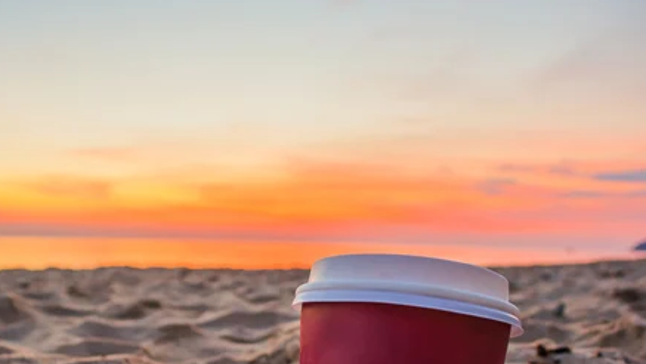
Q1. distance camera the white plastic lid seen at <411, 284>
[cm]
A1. 40.1 cm.

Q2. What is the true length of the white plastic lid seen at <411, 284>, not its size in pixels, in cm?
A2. 8.4 cm.

